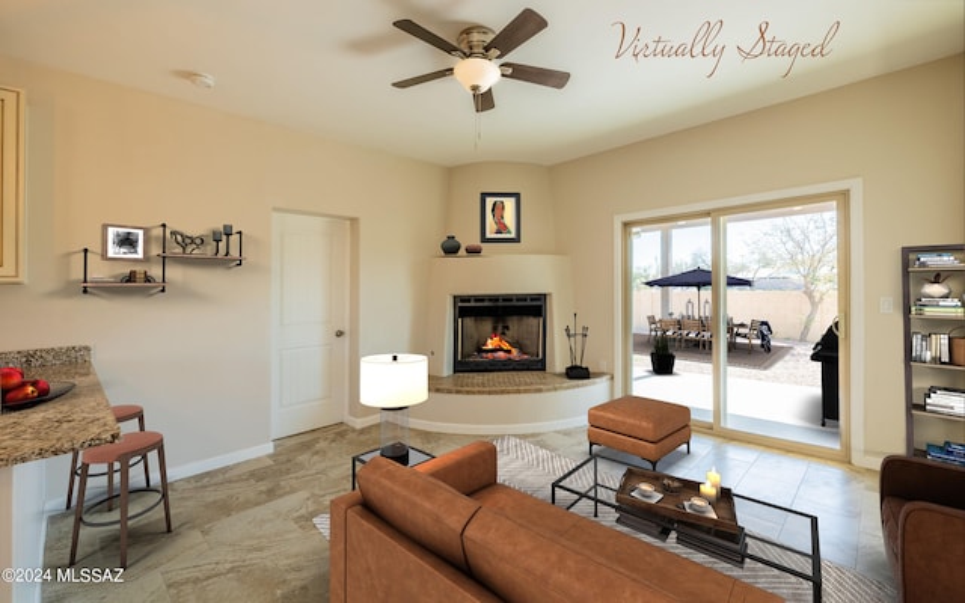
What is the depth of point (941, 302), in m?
2.758
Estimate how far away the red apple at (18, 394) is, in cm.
172.3
